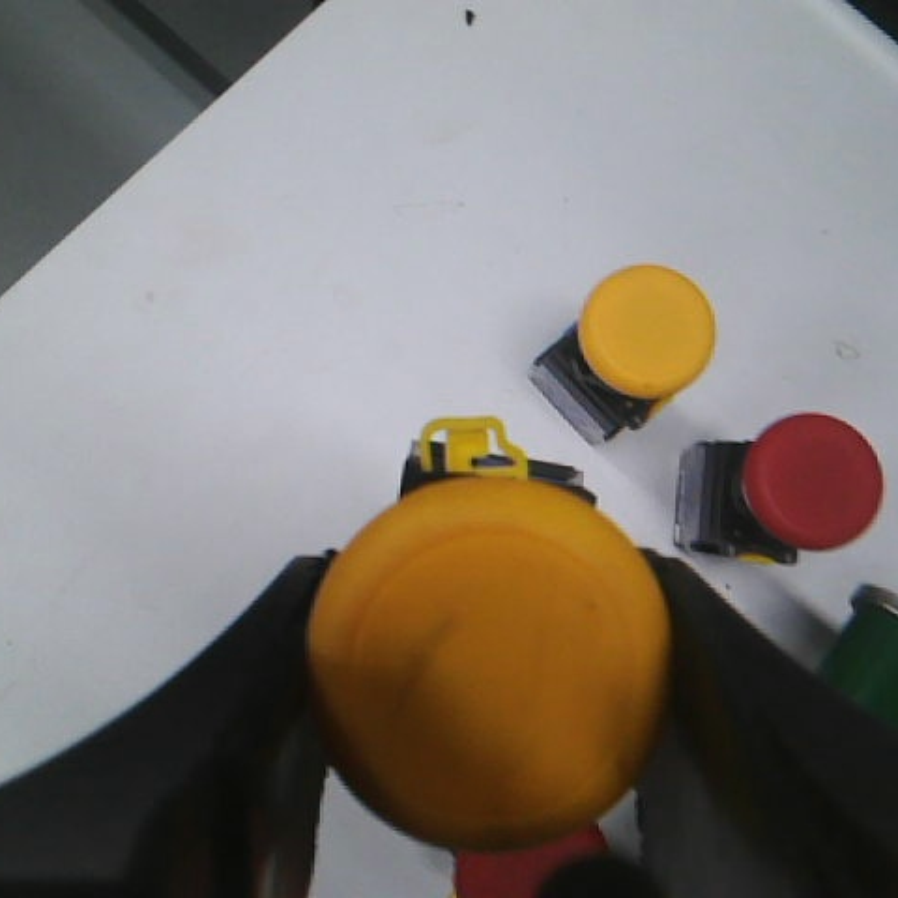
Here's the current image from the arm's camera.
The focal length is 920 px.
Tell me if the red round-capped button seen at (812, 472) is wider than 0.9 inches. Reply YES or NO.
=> YES
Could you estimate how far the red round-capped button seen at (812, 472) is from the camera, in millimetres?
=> Around 246 millimetres.
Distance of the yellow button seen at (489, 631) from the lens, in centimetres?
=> The yellow button seen at (489, 631) sits about 10.2 centimetres away.
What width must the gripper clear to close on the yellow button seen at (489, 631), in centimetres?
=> 4.1 centimetres
